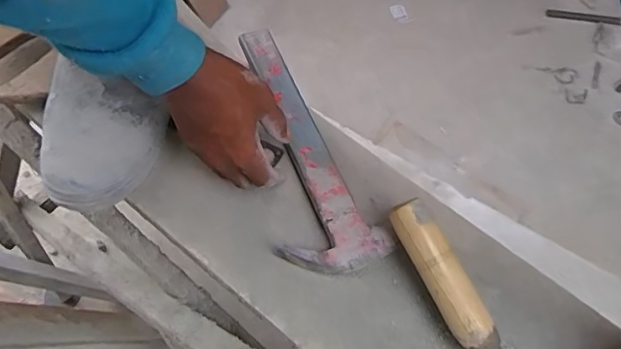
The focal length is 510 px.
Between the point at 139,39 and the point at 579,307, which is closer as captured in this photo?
the point at 139,39

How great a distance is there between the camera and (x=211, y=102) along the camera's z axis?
37.7 centimetres

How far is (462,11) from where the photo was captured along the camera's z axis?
2.24 metres

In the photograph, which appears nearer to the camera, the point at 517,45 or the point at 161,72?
the point at 161,72

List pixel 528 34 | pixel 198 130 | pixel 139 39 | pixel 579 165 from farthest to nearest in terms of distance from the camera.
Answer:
pixel 528 34 > pixel 579 165 > pixel 198 130 > pixel 139 39

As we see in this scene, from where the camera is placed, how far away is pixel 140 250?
0.64 metres

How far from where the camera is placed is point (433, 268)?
39.7 centimetres

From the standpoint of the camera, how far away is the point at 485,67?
7.017ft

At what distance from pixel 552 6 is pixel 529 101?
44.0 centimetres

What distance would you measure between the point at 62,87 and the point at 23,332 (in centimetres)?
48.9

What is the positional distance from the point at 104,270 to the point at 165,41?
0.51 meters

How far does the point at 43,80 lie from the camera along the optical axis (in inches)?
19.63

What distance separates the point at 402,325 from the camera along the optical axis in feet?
1.43

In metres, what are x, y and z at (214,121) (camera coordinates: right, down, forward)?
(-0.073, -0.040, 0.385)

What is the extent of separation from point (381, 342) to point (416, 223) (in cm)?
10.9

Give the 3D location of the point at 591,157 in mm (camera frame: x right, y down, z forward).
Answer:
(1031, -63, 1860)

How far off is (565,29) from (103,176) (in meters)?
2.10

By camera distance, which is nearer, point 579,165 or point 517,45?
point 579,165

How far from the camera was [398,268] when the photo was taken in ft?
1.49

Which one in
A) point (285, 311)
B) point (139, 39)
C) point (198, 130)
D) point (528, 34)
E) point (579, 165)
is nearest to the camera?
point (139, 39)

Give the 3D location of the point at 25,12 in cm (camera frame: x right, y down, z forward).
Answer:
(-15.6, -8.9, 27.8)

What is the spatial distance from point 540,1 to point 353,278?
208.6cm

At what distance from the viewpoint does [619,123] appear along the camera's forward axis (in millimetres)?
1871
